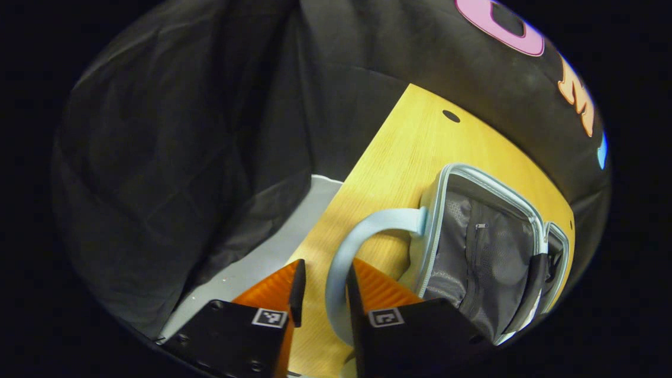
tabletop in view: Yes
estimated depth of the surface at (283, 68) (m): 0.412
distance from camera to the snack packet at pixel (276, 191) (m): Can't see any snack packet
